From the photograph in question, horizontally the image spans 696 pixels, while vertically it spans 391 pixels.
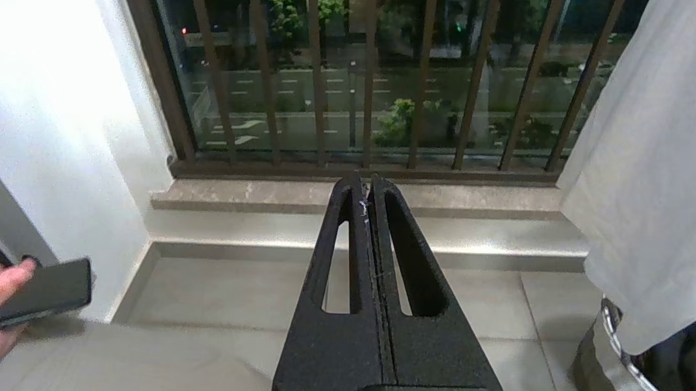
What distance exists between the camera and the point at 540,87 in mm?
1053

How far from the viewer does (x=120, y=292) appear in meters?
1.17

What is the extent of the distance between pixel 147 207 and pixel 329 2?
0.78 metres

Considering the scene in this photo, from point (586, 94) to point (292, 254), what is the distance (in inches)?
35.73

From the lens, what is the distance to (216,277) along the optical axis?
4.292ft

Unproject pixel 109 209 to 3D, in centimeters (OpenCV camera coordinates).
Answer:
(-64.5, 3.6, 111.0)

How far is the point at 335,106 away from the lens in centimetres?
111.0

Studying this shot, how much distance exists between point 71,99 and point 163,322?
2.123 ft

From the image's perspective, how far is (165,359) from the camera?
435 mm

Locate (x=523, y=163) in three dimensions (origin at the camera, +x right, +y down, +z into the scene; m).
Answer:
(0.486, -0.091, 1.201)

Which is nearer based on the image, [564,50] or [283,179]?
[564,50]

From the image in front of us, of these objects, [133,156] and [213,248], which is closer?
[133,156]

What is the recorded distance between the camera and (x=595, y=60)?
98.4cm

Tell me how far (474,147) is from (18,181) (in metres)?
1.08

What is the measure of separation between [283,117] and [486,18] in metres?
0.54

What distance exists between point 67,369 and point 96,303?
0.80 meters

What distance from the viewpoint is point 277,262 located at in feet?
4.44

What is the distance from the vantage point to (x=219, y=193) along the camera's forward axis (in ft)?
3.92

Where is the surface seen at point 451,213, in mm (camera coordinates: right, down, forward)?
(280, 47, 1167)

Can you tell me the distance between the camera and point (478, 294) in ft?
4.17

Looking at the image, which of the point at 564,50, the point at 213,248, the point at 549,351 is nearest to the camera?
the point at 564,50

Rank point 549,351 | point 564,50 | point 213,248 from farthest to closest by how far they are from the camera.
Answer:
point 213,248 → point 549,351 → point 564,50
